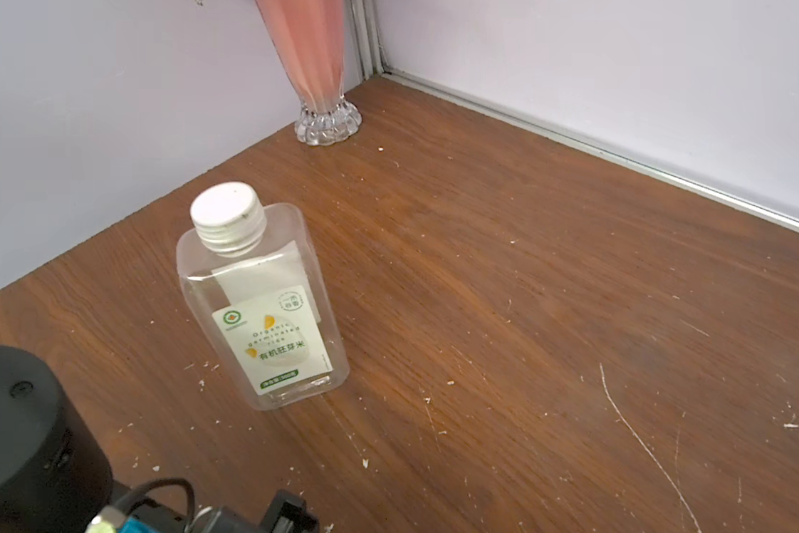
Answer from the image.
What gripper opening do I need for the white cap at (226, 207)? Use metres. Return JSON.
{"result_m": 0.040}
